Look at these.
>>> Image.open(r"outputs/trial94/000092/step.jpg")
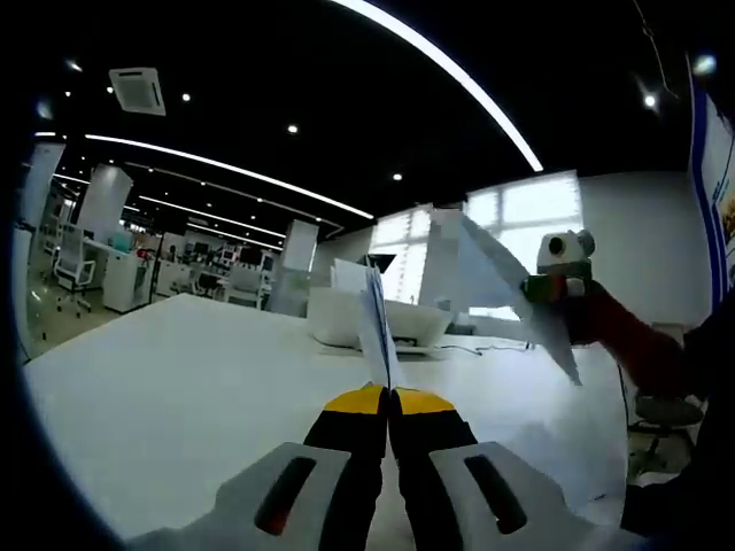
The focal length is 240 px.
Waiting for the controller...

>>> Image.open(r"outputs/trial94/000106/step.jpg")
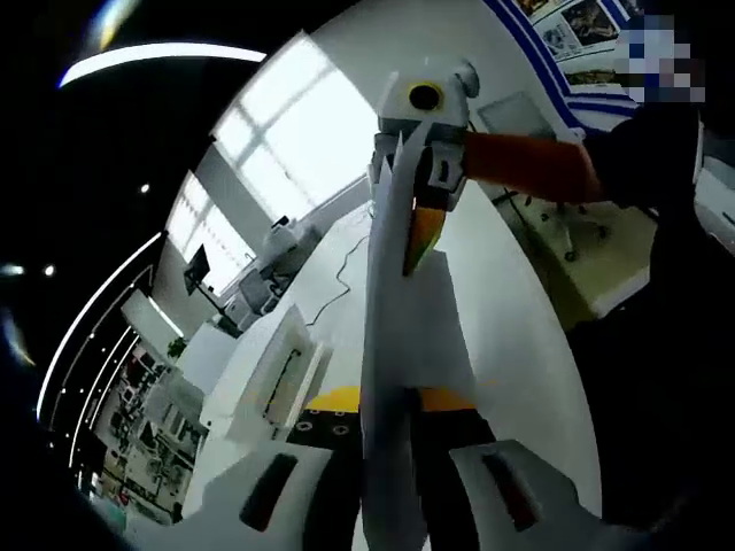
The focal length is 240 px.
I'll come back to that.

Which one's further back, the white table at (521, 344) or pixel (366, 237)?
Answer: pixel (366, 237)
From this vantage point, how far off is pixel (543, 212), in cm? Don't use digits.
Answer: one hundred sixty-four centimetres
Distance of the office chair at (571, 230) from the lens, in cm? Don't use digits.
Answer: one hundred thirty-one centimetres
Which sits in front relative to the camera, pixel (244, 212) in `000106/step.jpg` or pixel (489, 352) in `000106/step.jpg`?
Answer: pixel (489, 352) in `000106/step.jpg`
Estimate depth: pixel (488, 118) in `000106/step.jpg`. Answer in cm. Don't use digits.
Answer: one hundred twenty-three centimetres
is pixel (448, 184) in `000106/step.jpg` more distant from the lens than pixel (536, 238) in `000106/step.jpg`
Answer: no
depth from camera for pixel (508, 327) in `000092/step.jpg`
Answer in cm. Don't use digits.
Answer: two hundred forty-three centimetres
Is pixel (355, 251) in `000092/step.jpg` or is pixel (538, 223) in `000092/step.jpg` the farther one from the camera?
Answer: pixel (355, 251) in `000092/step.jpg`
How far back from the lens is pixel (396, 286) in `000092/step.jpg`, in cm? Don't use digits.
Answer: four hundred twenty-four centimetres
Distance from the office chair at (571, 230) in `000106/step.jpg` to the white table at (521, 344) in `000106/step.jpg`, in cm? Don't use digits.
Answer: one hundred fifty-four centimetres
